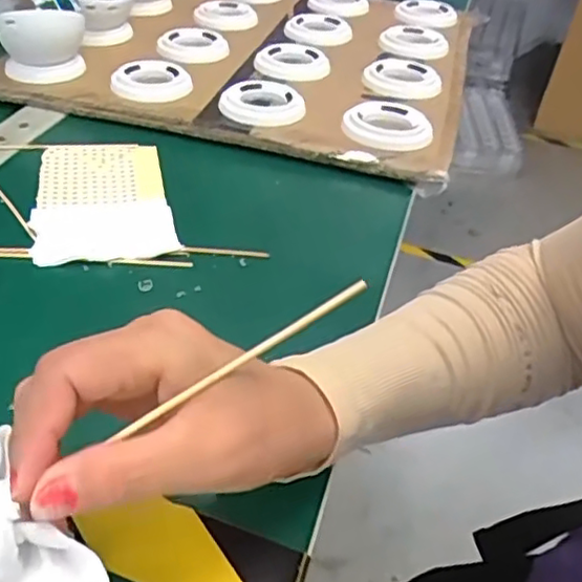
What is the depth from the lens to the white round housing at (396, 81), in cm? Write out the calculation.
Edge pixels: (362, 74), (442, 86)
Real size parallel to the image plane ≈ 7.6 cm
Apparent size = √((442 − 362)² + (86 − 74)²) = 81 px
Focal length ≈ 670 px
Depth = focal length × real size ÷ apparent size = 670 × 7.6 ÷ 81 = 62.9 cm
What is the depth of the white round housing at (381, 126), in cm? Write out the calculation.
Edge pixels: (341, 120), (433, 133)
Real size parallel to the image plane ≈ 7.6 cm
Apparent size = √((433 − 341)² + (133 − 120)²) = 93 px
Depth = focal length × real size ÷ apparent size = 670 × 7.6 ÷ 93 = 54.8 cm
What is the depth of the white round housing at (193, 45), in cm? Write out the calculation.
Edge pixels: (156, 46), (229, 46)
Real size parallel to the image plane ≈ 7.7 cm
Apparent size = 229 − 156 = 73 px
Depth = focal length × real size ÷ apparent size = 670 × 7.7 ÷ 73 = 70.7 cm
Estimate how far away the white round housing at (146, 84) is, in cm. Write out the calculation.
Edge pixels: (110, 82), (192, 82)
Real size parallel to the image plane ≈ 7.4 cm
Apparent size = 192 − 110 = 82 px
Depth = focal length × real size ÷ apparent size = 670 × 7.4 ÷ 82 = 60.5 cm
